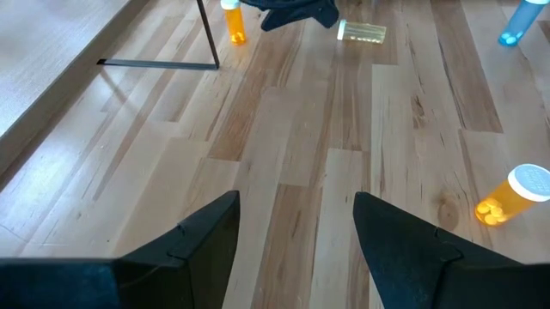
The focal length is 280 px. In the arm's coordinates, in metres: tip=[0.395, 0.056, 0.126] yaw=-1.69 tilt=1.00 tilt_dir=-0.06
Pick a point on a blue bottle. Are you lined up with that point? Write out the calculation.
Blue bottle: pixel (520, 18)
Where the gripper would land, going straight down: (307, 286)
Error right in the picture: about 0.278 m
Error up in the picture: about 0.287 m
Picture right, in the arm's axes = (cos(yaw), sin(yaw)) = (cos(-1.69), sin(-1.69)) = (-0.119, -0.993)
Picture up, in the arm's axes = (-sin(yaw), cos(yaw)) = (0.993, -0.119)
Move = error right * picture right + error up * picture up = 0.278 * (-0.119, -0.993) + 0.287 * (0.993, -0.119) = (0.252, -0.310) m
New position = tip + move = (0.395, 0.056) + (0.252, -0.310) = (0.647, -0.254) m
Distance to move = sqrt(0.252^2 + (-0.310)^2) = 0.400 m
Lined up (within 0.02 m)? 0.400 >= 0.02, so no
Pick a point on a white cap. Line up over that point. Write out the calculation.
White cap: pixel (528, 176)
Where the gripper would land, going straight down: (307, 286)
Error right in the picture: about 0.157 m
Error up in the picture: about 0.054 m
Picture right, in the arm's axes = (cos(yaw), sin(yaw)) = (cos(-1.69), sin(-1.69)) = (-0.119, -0.993)
Picture up, in the arm's axes = (-sin(yaw), cos(yaw)) = (0.993, -0.119)
Move = error right * picture right + error up * picture up = 0.157 * (-0.119, -0.993) + 0.054 * (0.993, -0.119) = (0.035, -0.162) m
New position = tip + move = (0.395, 0.056) + (0.035, -0.162) = (0.430, -0.106) m
Distance to move = sqrt(0.035^2 + (-0.162)^2) = 0.166 m
Lined up to begin with (within 0.02 m)? 0.166 >= 0.02, so no
